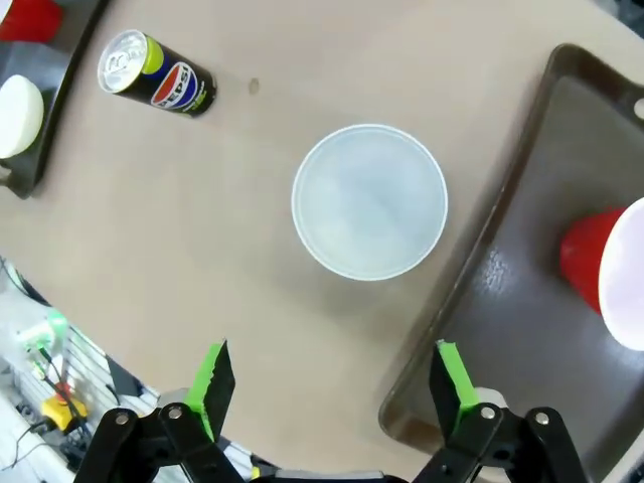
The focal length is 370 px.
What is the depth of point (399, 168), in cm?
28.1
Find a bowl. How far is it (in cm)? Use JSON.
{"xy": [370, 199], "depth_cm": 29.9}
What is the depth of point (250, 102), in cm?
31.5
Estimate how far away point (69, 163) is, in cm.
37.5
